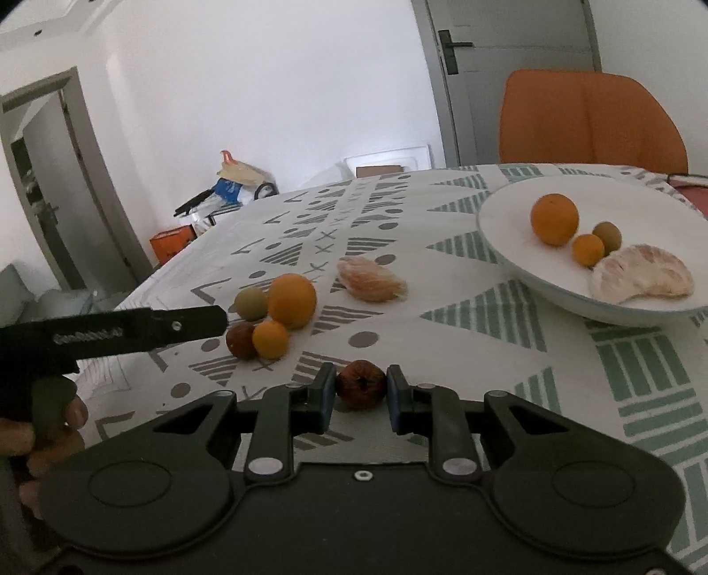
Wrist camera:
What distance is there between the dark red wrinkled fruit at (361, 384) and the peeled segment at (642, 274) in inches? 7.4 in
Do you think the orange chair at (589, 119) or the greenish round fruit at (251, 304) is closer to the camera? the greenish round fruit
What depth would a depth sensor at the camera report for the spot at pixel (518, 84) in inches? 21.3 in
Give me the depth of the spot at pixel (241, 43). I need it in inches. 54.2 in
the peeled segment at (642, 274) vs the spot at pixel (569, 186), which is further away the spot at pixel (569, 186)
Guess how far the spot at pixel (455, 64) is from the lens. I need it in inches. 48.7 in
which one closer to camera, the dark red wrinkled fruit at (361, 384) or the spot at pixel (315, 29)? the dark red wrinkled fruit at (361, 384)
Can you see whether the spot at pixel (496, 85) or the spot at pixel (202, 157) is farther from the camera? the spot at pixel (202, 157)
